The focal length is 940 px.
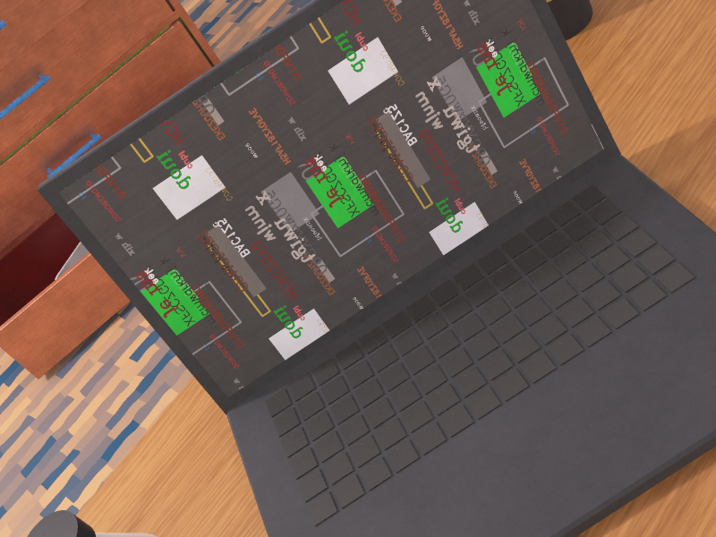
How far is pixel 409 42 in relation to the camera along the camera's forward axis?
0.57 m

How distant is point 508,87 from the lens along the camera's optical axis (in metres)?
0.60

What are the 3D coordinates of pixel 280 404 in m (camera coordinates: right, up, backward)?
(-0.051, -0.091, -0.623)

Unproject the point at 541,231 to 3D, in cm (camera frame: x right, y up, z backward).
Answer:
(12.1, 2.4, -61.7)

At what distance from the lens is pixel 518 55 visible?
0.59m

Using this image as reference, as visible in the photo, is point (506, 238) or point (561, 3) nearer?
point (506, 238)

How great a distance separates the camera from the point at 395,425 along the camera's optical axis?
0.57 metres

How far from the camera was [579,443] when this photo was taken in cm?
50.4

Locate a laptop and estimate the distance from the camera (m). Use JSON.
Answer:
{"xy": [413, 273], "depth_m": 0.634}

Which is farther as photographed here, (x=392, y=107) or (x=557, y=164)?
(x=557, y=164)

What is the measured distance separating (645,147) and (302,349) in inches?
10.75

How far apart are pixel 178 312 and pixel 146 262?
4.0cm

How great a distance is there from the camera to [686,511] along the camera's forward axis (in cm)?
46.7

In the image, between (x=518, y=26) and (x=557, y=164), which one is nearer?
(x=518, y=26)

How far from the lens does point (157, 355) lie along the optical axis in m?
1.75

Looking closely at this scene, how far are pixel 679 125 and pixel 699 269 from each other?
142 mm

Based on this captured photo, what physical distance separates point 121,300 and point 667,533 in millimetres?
1537

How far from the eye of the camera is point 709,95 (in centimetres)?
64.8
